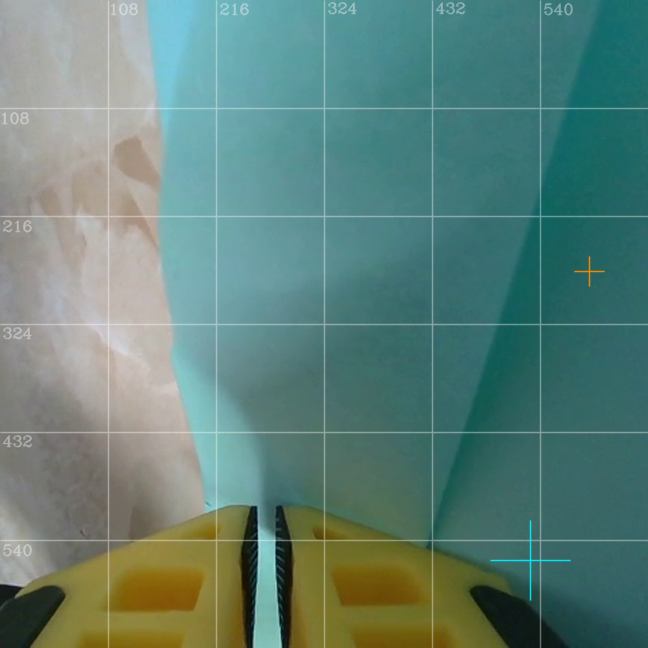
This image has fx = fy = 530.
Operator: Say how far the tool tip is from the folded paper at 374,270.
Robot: 5.1cm.
